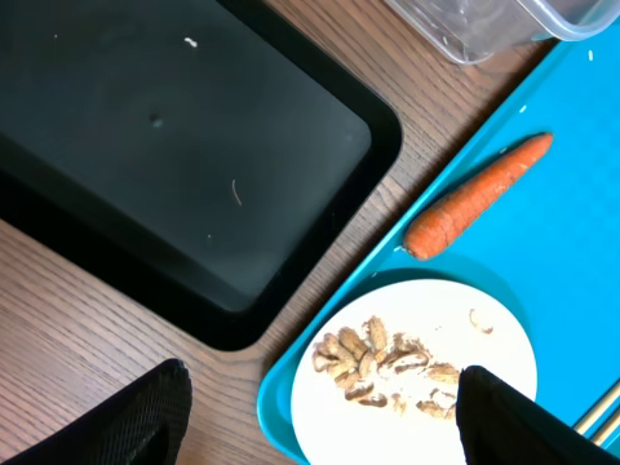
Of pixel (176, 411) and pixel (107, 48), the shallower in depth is pixel (176, 411).
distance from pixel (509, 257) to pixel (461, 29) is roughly 16.7 centimeters
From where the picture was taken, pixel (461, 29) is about 26.4 centimeters away.
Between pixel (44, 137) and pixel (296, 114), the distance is 16.1 centimeters.
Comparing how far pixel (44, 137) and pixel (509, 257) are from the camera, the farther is pixel (509, 257).
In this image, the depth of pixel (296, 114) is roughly 27.9 centimeters.
